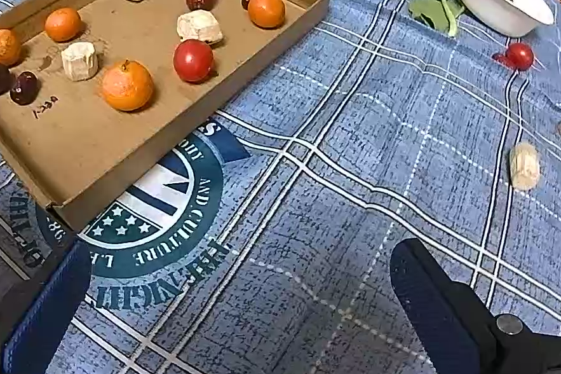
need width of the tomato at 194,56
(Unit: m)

0.030 m.

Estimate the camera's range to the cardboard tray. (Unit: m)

0.244 m.

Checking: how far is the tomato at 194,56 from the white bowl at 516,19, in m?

0.360 m.

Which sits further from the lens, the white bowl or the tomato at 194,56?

The white bowl.

